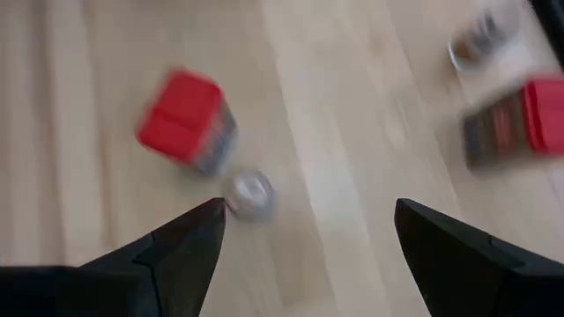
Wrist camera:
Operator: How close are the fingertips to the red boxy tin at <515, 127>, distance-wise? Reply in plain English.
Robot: Distance is 21.5 cm.
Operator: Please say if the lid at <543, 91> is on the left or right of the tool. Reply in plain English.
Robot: Easy: right.
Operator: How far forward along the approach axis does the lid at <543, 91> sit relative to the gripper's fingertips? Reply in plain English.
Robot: Close to 12.1 cm.
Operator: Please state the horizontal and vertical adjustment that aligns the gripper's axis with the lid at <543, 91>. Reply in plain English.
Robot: The gripper should go 18.4 cm to the right and 3.0 cm up.
